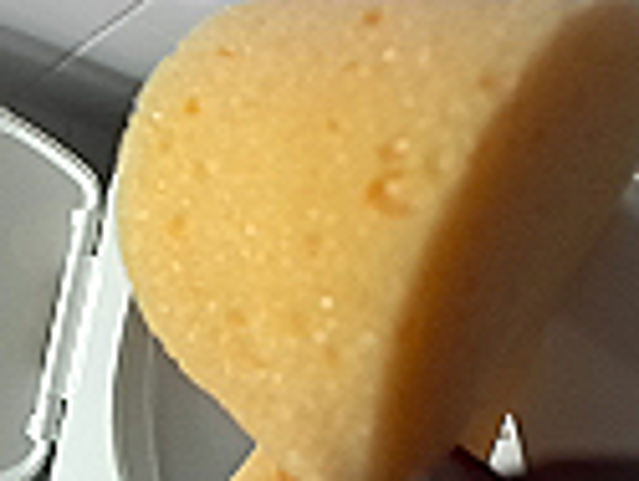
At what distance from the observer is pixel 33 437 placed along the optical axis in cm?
39.4

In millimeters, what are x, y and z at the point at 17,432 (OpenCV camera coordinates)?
(-275, 175, 394)

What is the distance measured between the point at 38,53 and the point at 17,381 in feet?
1.062

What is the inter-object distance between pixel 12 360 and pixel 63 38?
0.999 feet

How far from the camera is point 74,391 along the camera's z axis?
1.298ft

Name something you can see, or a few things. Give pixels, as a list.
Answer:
- sponge (375, 232)

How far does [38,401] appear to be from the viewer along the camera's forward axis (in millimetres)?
401

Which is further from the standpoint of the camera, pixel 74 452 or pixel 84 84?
pixel 84 84

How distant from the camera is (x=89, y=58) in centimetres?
43.8

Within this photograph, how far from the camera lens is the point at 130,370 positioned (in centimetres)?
39.2

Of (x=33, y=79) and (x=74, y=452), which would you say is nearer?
(x=74, y=452)

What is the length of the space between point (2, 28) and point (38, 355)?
315 millimetres

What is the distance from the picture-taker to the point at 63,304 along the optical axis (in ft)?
1.347

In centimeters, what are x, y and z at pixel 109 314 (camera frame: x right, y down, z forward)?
(-18.9, 6.7, 39.4)

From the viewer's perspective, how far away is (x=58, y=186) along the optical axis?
0.417 meters

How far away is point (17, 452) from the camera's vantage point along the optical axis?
1.286 feet

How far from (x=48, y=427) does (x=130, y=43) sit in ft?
1.164
